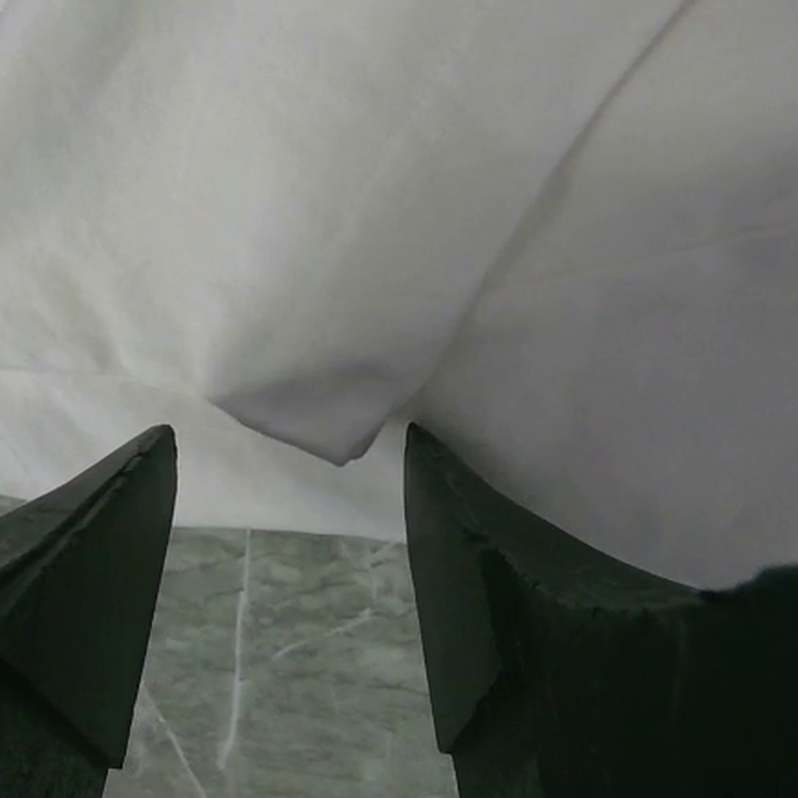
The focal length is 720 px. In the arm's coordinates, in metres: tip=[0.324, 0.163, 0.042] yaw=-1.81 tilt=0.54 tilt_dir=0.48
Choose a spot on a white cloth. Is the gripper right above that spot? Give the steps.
White cloth: at (238, 165)
Spot straight below the gripper: (305, 421)
Offset right in the image ≈ -0.020 m
Offset up in the image ≈ 0.052 m
Image right, in the arm's axes = (cos(yaw), sin(yaw)) = (cos(-1.81), sin(-1.81)) = (-0.237, -0.972)
Image up, in the arm's axes = (-sin(yaw), cos(yaw)) = (0.972, -0.237)
Move = offset right × image right + offset up × image up = -0.020 × (-0.237, -0.972) + 0.052 × (0.972, -0.237) = (0.055, 0.007) m
Target = tip + move = (0.324, 0.163) + (0.055, 0.007) = (0.379, 0.170) m
Distance to move = √(0.055² + 0.007²) = 0.055 m
Lined up (within 0.02 m)? 0.055 ≥ 0.02, so no
